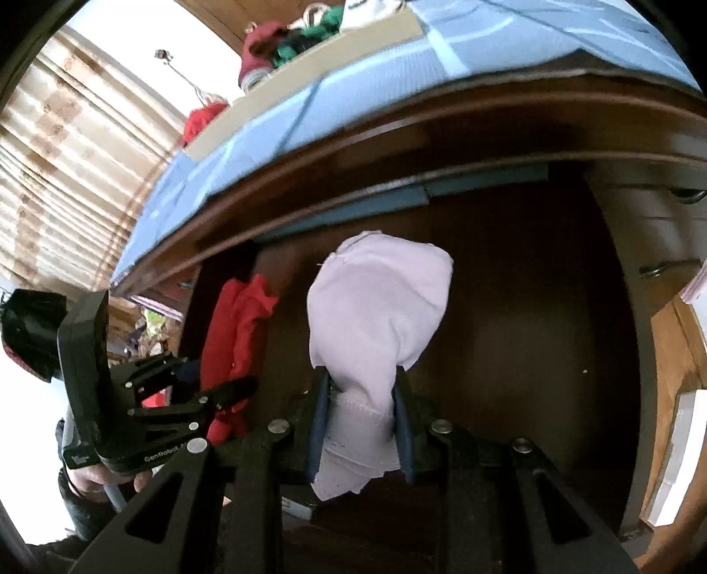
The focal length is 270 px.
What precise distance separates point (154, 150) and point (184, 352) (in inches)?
49.82

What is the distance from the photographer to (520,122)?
0.251ft

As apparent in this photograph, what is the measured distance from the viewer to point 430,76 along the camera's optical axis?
0.257 ft

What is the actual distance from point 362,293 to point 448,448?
0.067 meters

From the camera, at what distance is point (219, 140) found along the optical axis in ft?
0.696

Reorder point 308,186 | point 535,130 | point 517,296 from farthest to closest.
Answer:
point 517,296
point 308,186
point 535,130

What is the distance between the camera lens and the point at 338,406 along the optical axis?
0.087 metres

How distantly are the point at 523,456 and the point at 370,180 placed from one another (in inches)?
5.26

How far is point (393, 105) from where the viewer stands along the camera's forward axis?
85 millimetres

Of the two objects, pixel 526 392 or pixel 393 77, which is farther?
pixel 526 392

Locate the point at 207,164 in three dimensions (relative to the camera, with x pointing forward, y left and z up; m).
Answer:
(0.206, 0.143, 0.134)

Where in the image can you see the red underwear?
(233, 336)

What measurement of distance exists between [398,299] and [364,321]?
0.017 meters

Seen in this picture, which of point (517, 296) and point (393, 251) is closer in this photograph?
point (393, 251)

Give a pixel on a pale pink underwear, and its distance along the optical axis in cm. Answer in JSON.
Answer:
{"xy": [374, 309], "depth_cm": 10.5}

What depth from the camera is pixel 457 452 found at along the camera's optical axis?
58 millimetres

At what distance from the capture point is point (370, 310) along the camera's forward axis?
10.5 cm

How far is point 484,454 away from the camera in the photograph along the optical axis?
0.199ft

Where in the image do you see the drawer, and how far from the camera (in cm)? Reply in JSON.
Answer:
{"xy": [530, 331], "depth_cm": 16.0}

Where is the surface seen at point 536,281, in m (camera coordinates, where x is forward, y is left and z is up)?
(0.168, -0.133, 0.017)
